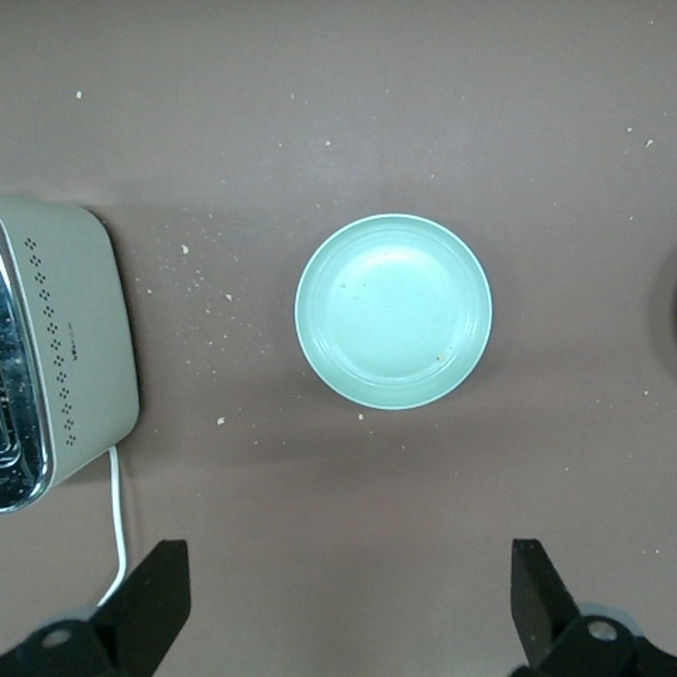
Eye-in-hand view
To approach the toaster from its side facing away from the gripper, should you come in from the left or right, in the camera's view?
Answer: Left
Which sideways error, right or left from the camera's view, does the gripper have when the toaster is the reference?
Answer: Right
